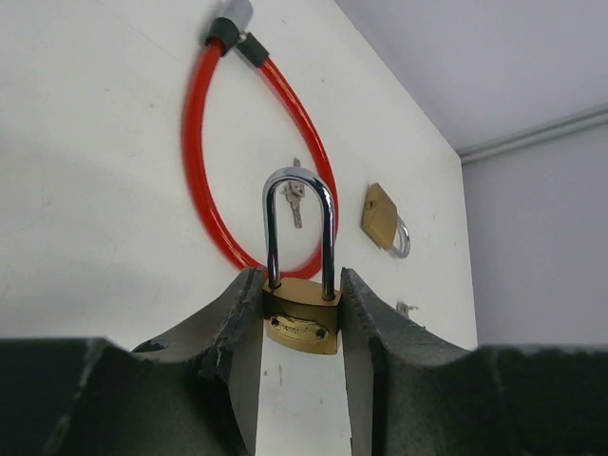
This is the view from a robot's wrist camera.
(1) Give the depth of the surface at (594, 108) relative to the camera.
(a) 2.861 m
(b) 0.673 m
(c) 1.388 m
(d) 0.327 m
Solution: b
(2) What depth does the camera see the surface at (75, 277) at?
(a) 0.103 m
(b) 0.199 m
Solution: b
(3) The surface at (426, 283) and the surface at (372, 301): which of them is farther from the lens?
(a) the surface at (426, 283)
(b) the surface at (372, 301)
Solution: a
(4) How much extra distance from the camera does the surface at (519, 128) have compared with the surface at (328, 321)?
(a) 0.379 m
(b) 0.609 m
(c) 1.572 m
(d) 0.979 m
Solution: b
(5) What is the depth value of the surface at (183, 289)?
(a) 0.107 m
(b) 0.246 m
(c) 0.162 m
(d) 0.071 m
Solution: b
(6) Give an estimate of the distance between the surface at (594, 108) and the surface at (519, 128).
(a) 0.185 m
(b) 0.051 m
(c) 0.079 m
(d) 0.121 m
Solution: d
